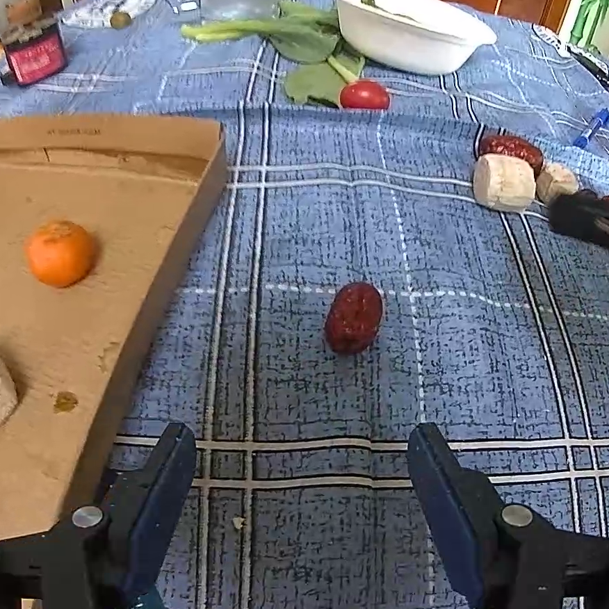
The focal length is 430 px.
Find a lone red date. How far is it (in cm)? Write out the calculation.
Pixel: (353, 318)
Endpoints: (342, 355), (366, 282)
Span in the image = √((366 - 342)² + (355 - 282)²) = 77 px
True span ≈ 3.2 cm
Depth = focal length · true span / span in the image = 430 · 3.2 / 77 = 17.9 cm
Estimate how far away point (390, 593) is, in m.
0.127
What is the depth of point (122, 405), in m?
0.148
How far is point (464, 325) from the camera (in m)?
0.185
